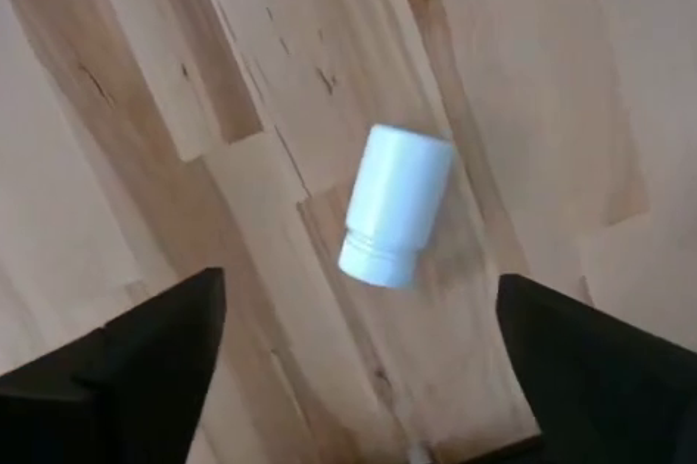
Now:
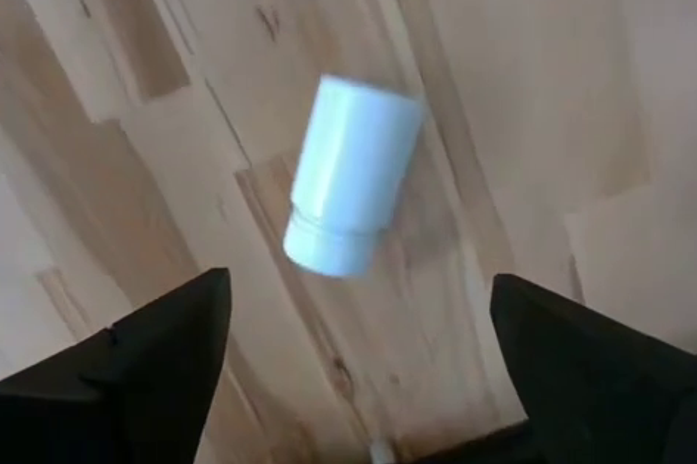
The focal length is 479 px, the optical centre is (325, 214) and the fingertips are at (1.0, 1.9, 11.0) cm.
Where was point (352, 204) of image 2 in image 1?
[398, 226]
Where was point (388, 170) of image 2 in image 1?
[427, 198]
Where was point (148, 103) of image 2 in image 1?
[228, 145]
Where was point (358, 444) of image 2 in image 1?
[398, 450]
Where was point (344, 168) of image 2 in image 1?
[392, 197]
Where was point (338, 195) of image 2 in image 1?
[386, 218]
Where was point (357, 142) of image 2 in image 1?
[403, 175]
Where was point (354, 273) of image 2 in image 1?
[400, 284]
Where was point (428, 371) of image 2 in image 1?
[460, 382]
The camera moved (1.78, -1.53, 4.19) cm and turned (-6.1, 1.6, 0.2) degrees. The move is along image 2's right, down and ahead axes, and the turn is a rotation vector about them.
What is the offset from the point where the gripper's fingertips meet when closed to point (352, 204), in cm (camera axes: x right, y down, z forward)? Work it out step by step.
In image 1: (398, 226)
Lens distortion: small
With the camera's turn undone = (398, 226) rotated by (6.1, -1.6, -0.2) degrees = (385, 175)
Parallax in x = 385 − 352 = 33 px
Pixels from centre = 385 − 325 = 60 px
Depth = (focal length × move right − pixels from centre × move ahead) / parallax = (479 × 1.78 − 60 × 4.19) / 33 = (852.62 − 251.4) / 33 = 601.22 / 33 = 18.2 cm
Right of the camera = (x − centre x) × depth / focal length = (352 − 325) × 18.2 / 479 = 1.0 cm
Down from the camera = (y − centre y) × depth / focal length = (204 − 214) × 18.2 / 479 = -0.4 cm
Offset = (right, down, depth) − fingertips = (1.0, -0.4, 18.2) − (1.0, 1.9, 11.0) = (0.0, -2.3, 7.2) cm
Between the fingers? no
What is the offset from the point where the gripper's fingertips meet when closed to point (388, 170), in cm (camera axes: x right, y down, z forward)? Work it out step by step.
In image 1: (427, 198)
Lens distortion: small
With the camera's turn undone = (427, 198) rotated by (6.1, -1.6, -0.2) degrees = (414, 146)
Parallax in x = 414 − 388 = 26 px
Pixels from centre = 414 − 325 = 89 px
Depth = (focal length × move right − pixels from centre × move ahead) / parallax = (479 × 1.78 − 89 × 4.19) / 26 = (852.62 − 372.91) / 26 = 479.71 / 26 = 18.5 cm
Right of the camera = (x − centre x) × depth / focal length = (388 − 325) × 18.5 / 479 = 2.4 cm
Down from the camera = (y − centre y) × depth / focal length = (170 − 214) × 18.5 / 479 = -1.7 cm
Offset = (right, down, depth) − fingertips = (2.4, -1.7, 18.5) − (1.0, 1.9, 11.0) = (1.4, -3.6, 7.5) cm
Between the fingers? no
